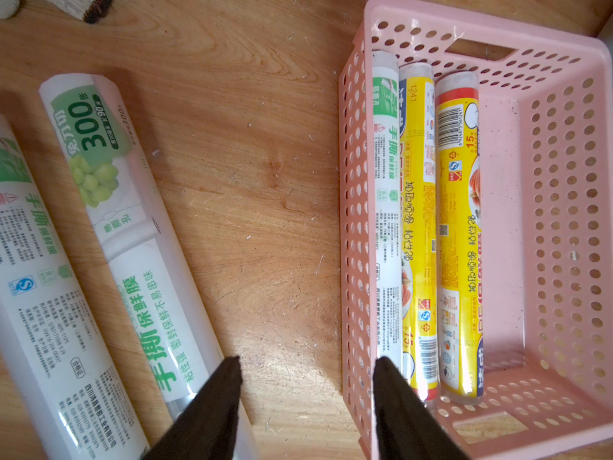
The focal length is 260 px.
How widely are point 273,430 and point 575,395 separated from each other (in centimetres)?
30.8

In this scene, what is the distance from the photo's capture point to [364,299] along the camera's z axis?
205 mm

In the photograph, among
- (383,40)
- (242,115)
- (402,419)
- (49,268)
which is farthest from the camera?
(242,115)

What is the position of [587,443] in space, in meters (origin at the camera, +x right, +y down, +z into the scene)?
(0.248, 0.177, 0.235)

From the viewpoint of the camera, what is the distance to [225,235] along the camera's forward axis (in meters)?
0.238

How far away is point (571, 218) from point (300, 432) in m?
0.349

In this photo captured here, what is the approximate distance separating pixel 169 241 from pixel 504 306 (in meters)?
0.368

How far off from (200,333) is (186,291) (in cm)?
3.2

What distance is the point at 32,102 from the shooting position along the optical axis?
0.661ft

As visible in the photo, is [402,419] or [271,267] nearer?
[402,419]

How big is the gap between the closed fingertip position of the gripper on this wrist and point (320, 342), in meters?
0.174

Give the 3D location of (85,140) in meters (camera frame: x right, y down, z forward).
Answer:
(-0.150, -0.057, 0.170)

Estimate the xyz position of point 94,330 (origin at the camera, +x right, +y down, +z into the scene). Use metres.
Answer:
(-0.160, 0.071, 0.193)

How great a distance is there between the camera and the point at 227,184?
23.8cm

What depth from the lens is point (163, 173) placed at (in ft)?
0.740

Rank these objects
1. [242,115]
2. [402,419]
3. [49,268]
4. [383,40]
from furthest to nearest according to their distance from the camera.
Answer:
1. [242,115]
2. [383,40]
3. [49,268]
4. [402,419]

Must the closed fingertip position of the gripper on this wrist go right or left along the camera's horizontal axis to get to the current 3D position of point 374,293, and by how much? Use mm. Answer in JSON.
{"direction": "right", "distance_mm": 49}

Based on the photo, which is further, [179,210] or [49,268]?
[179,210]

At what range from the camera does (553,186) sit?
293 millimetres

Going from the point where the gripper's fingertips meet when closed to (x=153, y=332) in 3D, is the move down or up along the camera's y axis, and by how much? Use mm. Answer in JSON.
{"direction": "down", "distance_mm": 19}

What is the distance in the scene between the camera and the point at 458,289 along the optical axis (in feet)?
0.835

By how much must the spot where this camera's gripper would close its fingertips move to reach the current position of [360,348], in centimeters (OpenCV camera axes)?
(4.6, 4.2, 11.7)

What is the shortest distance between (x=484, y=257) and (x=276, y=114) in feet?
0.919

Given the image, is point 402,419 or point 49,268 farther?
point 49,268

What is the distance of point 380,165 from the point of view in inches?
8.71

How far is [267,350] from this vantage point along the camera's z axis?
0.248 metres

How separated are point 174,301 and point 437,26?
28.2 centimetres
